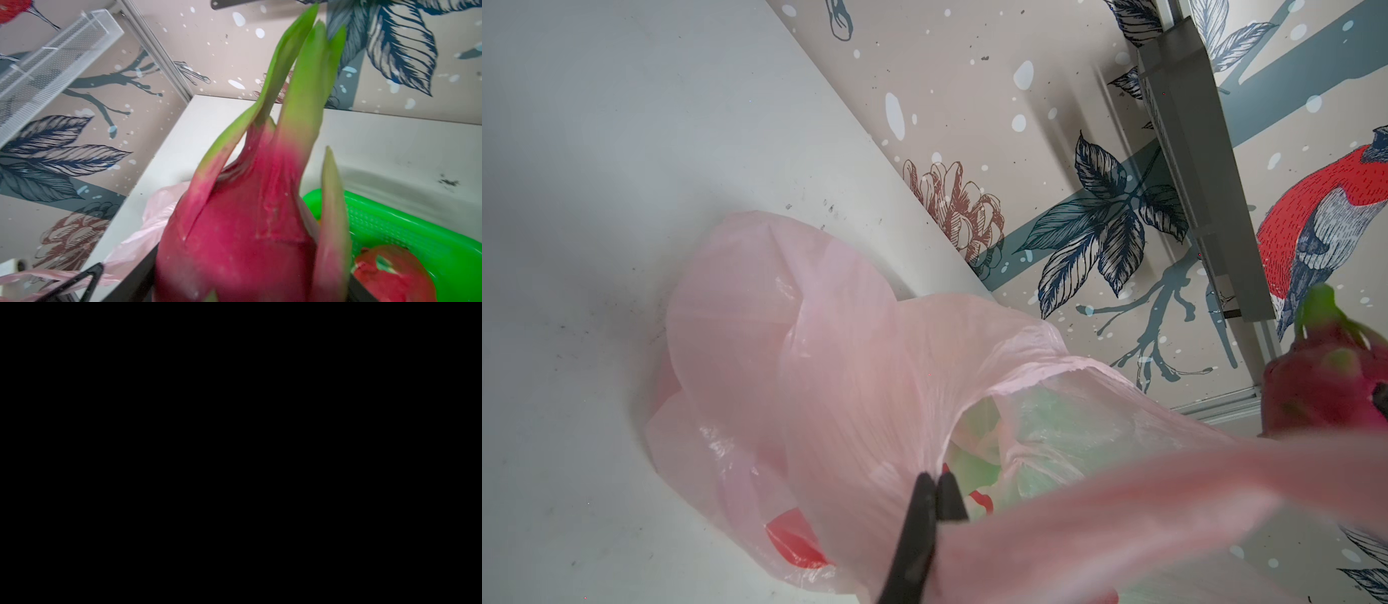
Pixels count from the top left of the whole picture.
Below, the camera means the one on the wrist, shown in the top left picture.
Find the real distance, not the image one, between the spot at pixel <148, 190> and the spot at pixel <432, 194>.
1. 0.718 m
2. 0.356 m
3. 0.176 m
1. 0.718 m
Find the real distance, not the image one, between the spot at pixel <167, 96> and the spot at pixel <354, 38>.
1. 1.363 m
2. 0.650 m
2. 0.650 m
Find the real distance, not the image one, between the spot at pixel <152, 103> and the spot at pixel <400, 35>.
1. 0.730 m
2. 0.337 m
1. 0.730 m
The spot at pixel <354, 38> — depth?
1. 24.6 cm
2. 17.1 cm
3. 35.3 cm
3. 35.3 cm
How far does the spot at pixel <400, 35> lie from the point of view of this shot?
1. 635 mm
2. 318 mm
2. 318 mm
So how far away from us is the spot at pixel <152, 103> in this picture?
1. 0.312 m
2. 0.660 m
2. 0.660 m
